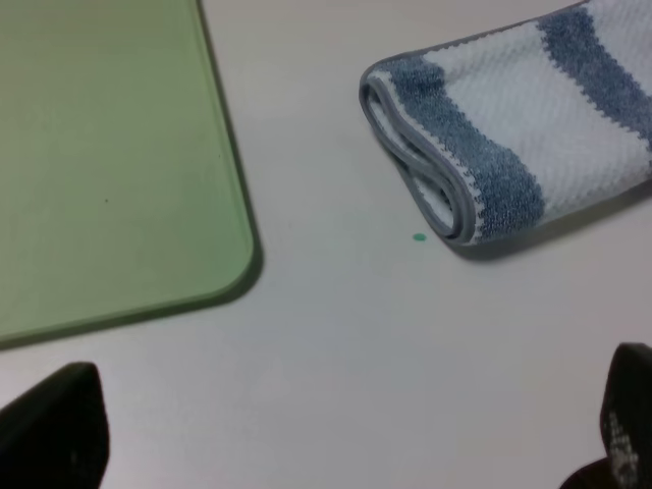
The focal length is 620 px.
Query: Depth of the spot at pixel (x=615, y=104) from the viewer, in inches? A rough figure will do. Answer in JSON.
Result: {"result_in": 16}
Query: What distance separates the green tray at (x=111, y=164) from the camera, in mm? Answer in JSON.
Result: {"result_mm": 412}
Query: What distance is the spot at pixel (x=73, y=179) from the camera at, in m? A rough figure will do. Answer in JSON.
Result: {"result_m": 0.40}
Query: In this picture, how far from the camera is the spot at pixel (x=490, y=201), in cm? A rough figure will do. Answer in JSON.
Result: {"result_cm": 36}
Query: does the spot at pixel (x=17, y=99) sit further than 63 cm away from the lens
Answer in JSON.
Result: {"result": false}
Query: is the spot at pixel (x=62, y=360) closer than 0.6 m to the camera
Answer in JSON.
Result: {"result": true}
